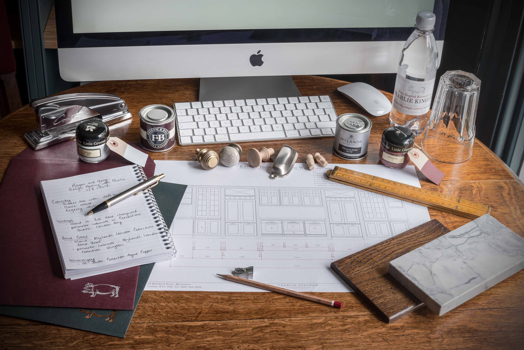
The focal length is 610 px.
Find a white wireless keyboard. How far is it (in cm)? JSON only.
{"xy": [255, 119], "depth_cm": 106.1}
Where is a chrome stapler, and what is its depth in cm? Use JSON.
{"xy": [72, 115], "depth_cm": 101.0}
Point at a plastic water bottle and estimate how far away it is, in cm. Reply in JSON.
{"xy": [415, 76], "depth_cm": 105.7}
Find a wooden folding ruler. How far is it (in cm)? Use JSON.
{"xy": [407, 193], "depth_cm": 94.0}
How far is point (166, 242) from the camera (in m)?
0.835
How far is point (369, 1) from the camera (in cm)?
104.8
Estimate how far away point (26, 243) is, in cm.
82.7
